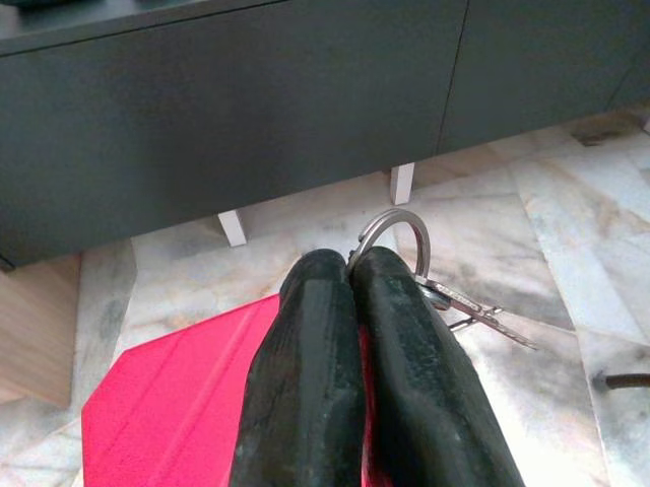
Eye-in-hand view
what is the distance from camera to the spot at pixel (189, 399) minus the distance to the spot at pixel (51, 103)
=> Approximately -180 mm.
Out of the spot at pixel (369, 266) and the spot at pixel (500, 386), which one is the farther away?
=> The spot at pixel (500, 386).
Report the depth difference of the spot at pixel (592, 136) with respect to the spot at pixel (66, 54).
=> Around 621 mm deeper.
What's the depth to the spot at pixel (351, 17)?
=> Roughly 509 mm from the viewpoint.
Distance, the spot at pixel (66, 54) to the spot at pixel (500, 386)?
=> approx 797 mm
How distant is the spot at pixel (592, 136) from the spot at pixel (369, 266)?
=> About 1243 mm.
